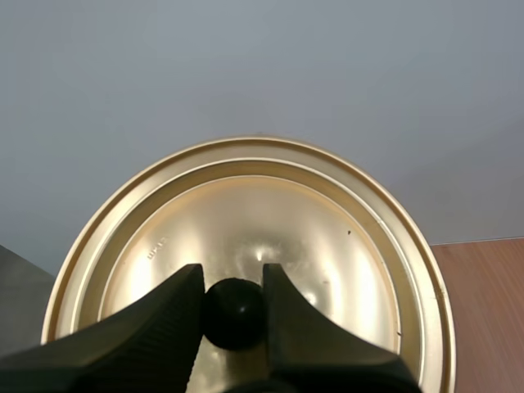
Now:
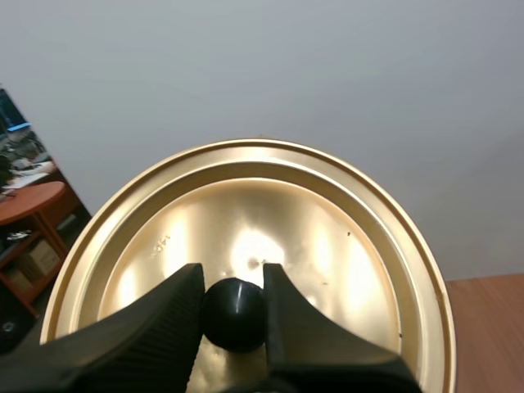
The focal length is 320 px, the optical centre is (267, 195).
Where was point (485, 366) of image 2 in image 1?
[480, 376]
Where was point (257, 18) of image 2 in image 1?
out of view
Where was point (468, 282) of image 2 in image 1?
[464, 250]
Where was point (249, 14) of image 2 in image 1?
out of view
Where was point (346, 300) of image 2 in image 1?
moved
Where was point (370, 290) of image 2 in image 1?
moved
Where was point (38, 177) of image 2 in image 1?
out of view
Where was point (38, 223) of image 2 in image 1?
out of view
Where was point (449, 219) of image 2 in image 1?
[468, 181]
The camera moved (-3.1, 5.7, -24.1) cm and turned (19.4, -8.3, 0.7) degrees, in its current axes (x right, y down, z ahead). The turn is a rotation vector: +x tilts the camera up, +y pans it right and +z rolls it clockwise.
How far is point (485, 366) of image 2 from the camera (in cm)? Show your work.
Same point in image 1: (480, 376)
Lens distortion: small
Corrected for the turn = (480, 376) rotated by (-19.4, 8.3, -0.7) degrees = (657, 607)
Shift in y = 607 - 366 = 241 px
Pixels from centre = 607 - 195 = 412 px
Depth = (focal length · move down - pixels from centre · move ahead) / shift = (320 · 5.7 - 412 · (-24.1)) / 241 = (1824 - (-9929.2)) / 241 = 11753.2 / 241 = 48.8 cm
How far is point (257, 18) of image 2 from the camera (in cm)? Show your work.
Same point in image 1: out of view, so can't triangulate
Depth by eye ≈ 43.7 cm
